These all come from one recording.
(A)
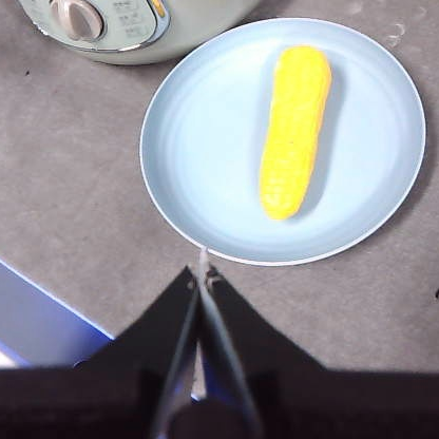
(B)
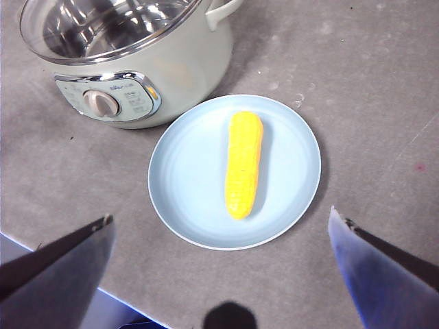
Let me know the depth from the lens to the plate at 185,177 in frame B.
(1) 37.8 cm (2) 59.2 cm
1
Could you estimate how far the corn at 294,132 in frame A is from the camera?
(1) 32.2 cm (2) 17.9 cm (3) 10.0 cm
1
